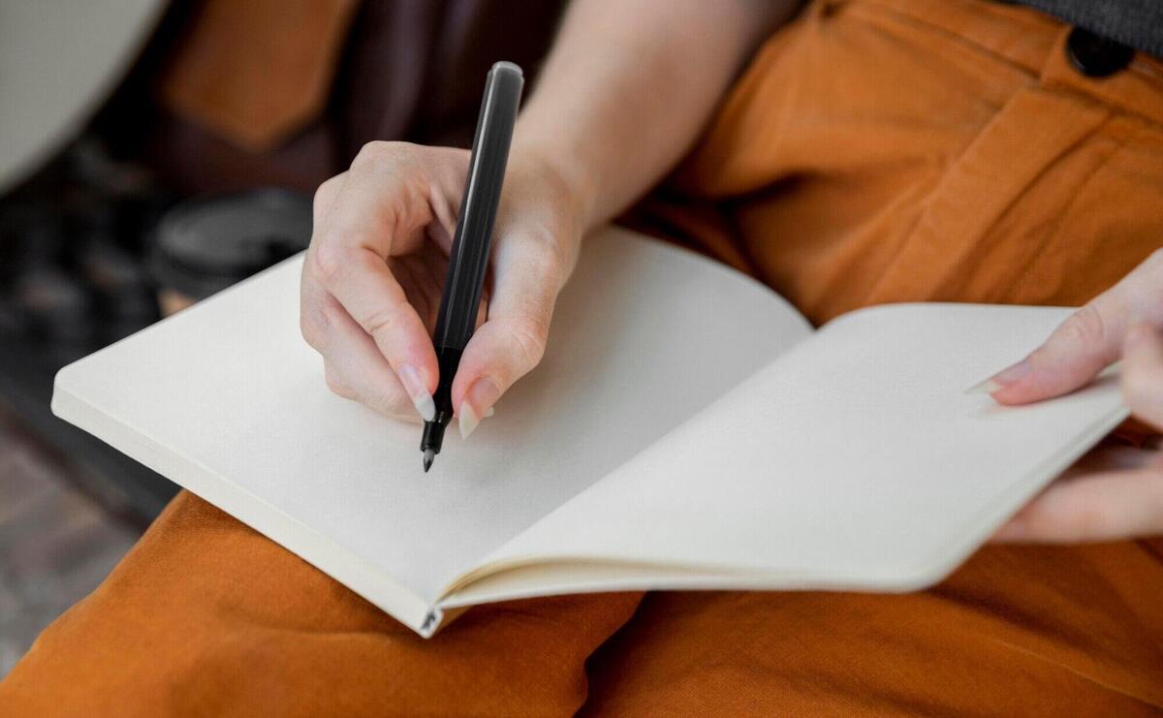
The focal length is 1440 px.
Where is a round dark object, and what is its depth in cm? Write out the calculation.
Pixel: (228, 238)
Edge pixels: (152, 265), (310, 209)
Apparent size = sqrt((310 - 152)**2 + (265 - 209)**2) = 168 px
Real size ~ 8.1 cm
Depth = focal length * real size / apparent size = 1440 * 8.1 / 168 = 69.4 cm
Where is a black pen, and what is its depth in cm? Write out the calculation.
Pixel: (472, 240)
Edge pixels: (426, 467), (507, 63)
Apparent size = sqrt((507 - 426)**2 + (467 - 63)**2) = 412 px
Real size ~ 12.0 cm
Depth = focal length * real size / apparent size = 1440 * 12.0 / 412 = 41.9 cm
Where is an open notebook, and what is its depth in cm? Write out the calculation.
Pixel: (606, 441)
Edge pixels: (60, 416), (1094, 441)
Apparent size = sqrt((1094 - 60)**2 + (441 - 416)**2) = 1034 px
Real size ~ 28.8 cm
Depth = focal length * real size / apparent size = 1440 * 28.8 / 1034 = 40.1 cm
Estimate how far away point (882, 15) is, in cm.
51.3
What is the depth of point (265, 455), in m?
0.403
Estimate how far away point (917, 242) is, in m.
0.487
